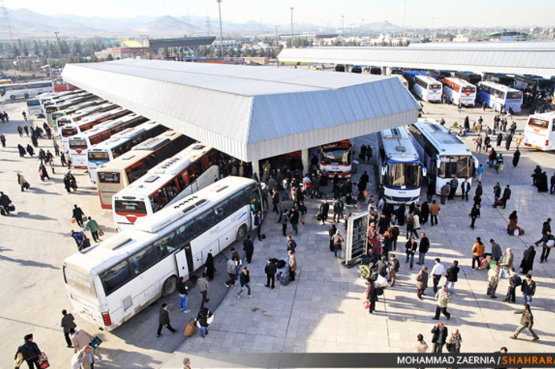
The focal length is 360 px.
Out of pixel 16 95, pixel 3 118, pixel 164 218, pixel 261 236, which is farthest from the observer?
pixel 16 95

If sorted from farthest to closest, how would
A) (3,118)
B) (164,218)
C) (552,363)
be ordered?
(3,118), (164,218), (552,363)

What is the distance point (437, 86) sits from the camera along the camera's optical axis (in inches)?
1709

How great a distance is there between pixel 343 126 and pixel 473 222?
7.35 metres

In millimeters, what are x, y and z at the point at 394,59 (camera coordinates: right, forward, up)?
(16186, 49631, 17391)

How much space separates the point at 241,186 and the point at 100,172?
7507 millimetres

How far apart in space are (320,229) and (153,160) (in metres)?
10.0

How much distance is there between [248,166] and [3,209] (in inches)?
557

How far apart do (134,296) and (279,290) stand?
470cm

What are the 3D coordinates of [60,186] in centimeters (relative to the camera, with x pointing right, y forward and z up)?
(-1490, 2473, -11)

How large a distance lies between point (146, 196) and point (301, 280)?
7.25m

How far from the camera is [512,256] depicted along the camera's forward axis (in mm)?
11521

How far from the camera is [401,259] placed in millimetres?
13843

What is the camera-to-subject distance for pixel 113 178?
1766 cm

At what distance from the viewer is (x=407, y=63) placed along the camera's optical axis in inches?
1886

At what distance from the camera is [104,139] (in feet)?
85.5

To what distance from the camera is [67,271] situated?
1039cm

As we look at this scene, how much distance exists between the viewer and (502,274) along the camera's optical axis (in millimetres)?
12171

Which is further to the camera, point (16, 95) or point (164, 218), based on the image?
point (16, 95)

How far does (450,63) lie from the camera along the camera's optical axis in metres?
42.9

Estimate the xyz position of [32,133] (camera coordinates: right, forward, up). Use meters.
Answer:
(-23.15, 34.00, 4.82)

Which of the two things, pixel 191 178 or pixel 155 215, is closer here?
pixel 155 215

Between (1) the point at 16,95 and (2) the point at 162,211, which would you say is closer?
(2) the point at 162,211
